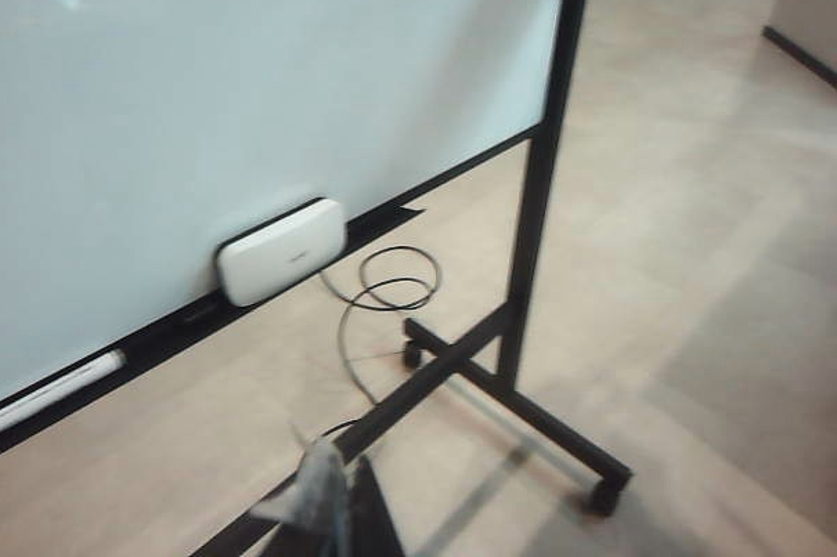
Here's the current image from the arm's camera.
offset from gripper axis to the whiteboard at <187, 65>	left by 15 cm and down by 4 cm
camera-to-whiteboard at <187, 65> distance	45 cm
